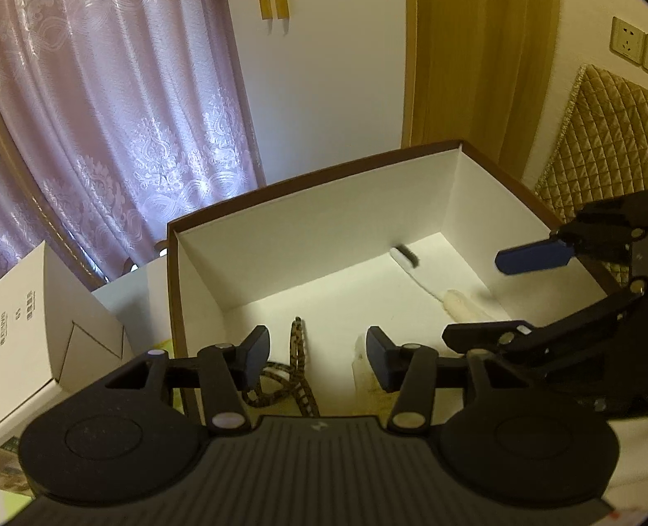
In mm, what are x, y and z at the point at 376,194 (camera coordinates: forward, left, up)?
(239, -42, 54)

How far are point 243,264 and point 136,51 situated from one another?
38.70 inches

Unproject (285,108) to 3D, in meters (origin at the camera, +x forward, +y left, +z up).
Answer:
(0.751, 0.102, 0.415)

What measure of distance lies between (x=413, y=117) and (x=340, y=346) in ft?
1.04

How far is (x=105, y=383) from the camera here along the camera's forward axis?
65mm

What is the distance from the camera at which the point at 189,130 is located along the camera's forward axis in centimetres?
99.8

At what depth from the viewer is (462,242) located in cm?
28.8

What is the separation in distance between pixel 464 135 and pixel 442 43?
190 millimetres

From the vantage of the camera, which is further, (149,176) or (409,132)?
(149,176)

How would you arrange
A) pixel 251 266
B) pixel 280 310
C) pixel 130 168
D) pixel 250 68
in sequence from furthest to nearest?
pixel 130 168 > pixel 250 68 > pixel 280 310 > pixel 251 266

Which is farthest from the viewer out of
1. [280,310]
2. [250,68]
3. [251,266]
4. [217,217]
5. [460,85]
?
[250,68]

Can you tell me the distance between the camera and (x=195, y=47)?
782mm

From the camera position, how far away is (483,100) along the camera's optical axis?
0.43 meters

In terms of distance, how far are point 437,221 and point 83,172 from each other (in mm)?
1154

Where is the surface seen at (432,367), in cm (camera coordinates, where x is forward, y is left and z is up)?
(8.5, -3.3, -3.2)

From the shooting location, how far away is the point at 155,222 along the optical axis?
1185 mm

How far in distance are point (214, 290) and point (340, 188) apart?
131 mm

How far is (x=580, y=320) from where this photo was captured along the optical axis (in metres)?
0.09

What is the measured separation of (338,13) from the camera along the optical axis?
371 mm

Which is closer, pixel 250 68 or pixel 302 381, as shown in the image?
pixel 302 381

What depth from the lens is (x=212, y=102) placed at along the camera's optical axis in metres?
0.97

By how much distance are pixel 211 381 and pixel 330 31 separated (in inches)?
21.41

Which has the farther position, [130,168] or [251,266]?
[130,168]
